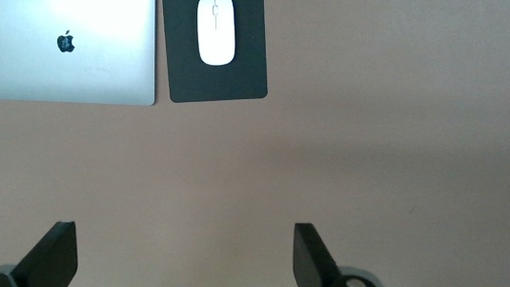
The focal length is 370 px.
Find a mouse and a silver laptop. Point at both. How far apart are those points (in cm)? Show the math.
Mouse: at (216, 10), depth: about 58.7 cm
Silver laptop: at (64, 36), depth: about 61.7 cm
Difference across the image: about 25.7 cm
Depth difference = 61.7 - 58.7 = 3.0 cm
Straight-line distance = sqrt(difference across the image^2 + depth difference^2) = sqrt(25.7^2 + 3.0^2) = 25.9 cm
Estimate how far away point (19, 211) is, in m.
0.682
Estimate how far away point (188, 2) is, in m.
0.602
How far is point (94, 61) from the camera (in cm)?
62.1
